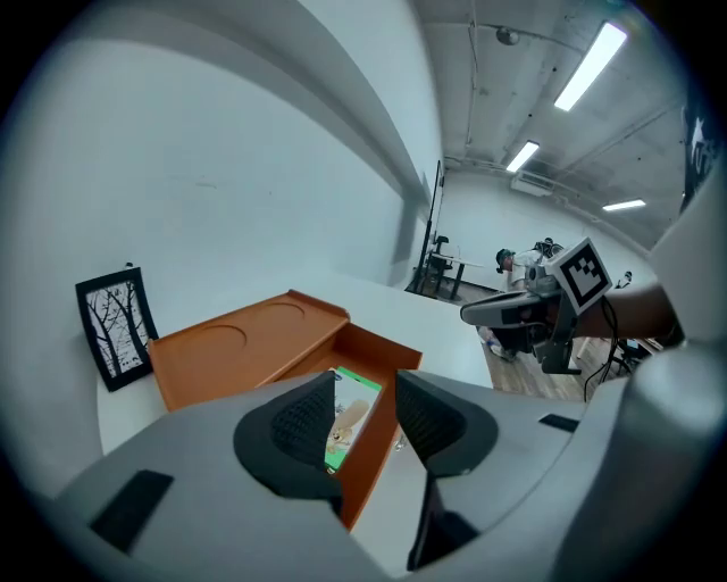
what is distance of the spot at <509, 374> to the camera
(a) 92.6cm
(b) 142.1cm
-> (b) 142.1cm
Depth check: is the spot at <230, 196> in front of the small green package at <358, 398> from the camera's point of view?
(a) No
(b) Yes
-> (a) No
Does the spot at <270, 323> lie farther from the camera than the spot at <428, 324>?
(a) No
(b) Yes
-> (a) No
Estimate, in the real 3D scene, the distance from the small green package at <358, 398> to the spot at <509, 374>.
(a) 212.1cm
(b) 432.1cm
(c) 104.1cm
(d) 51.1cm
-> (a) 212.1cm
